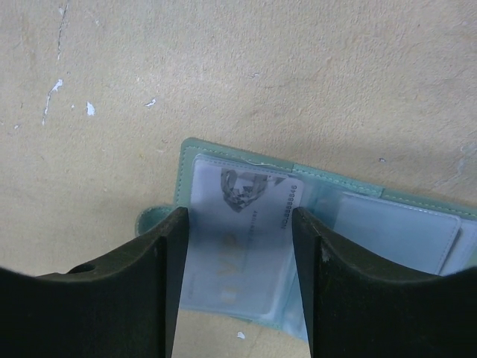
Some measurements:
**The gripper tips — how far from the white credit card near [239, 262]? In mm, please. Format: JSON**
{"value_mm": 31}

